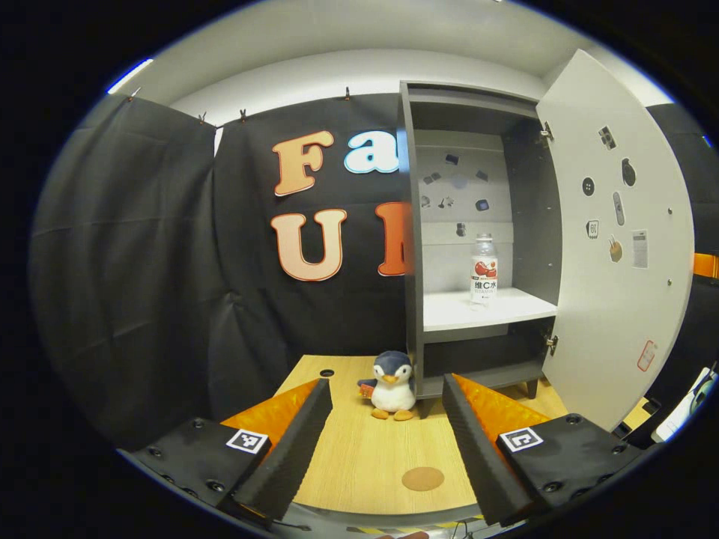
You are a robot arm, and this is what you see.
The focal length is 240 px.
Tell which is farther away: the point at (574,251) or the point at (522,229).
The point at (522,229)
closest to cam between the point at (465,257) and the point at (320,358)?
The point at (465,257)
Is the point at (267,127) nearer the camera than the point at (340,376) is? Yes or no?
No
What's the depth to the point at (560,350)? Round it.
15 inches
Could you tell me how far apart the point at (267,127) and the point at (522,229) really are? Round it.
46 inches
